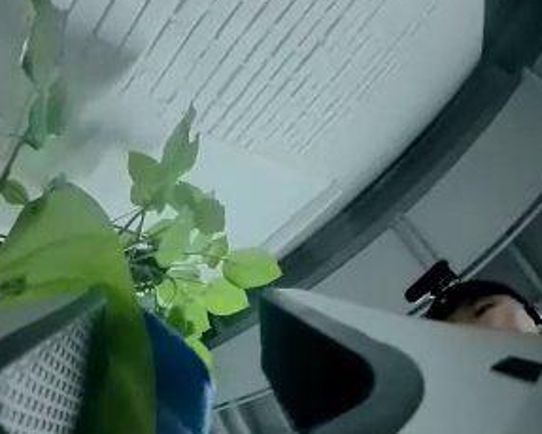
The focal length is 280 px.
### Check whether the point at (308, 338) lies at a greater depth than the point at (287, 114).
No.

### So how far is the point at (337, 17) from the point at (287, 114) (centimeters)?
38.3 centimeters.

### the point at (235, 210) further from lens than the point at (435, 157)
No.

